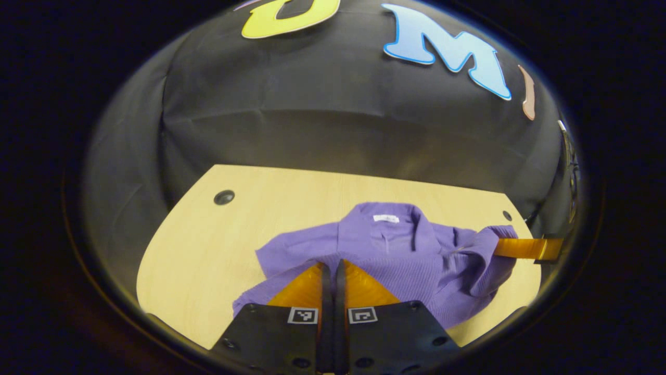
the spot at <423, 141> depth estimate: 36.8 cm
closer one (the wooden bench near <208, 245>, the spot at <385, 176>): the wooden bench near <208, 245>
farther from camera (the spot at <395, 103> vs the spot at <328, 165>): the spot at <328, 165>
sensor-to-spot at <243, 175> distance: 42.8 cm
d(the wooden bench near <208, 245>, the spot at <385, 176>): 47.2 cm
the spot at <395, 103>–the spot at <423, 141> distance: 13.4 cm
the spot at <374, 248> distance from viewpoint: 25.3 cm
depth reading for the spot at <374, 288>: 9.2 cm
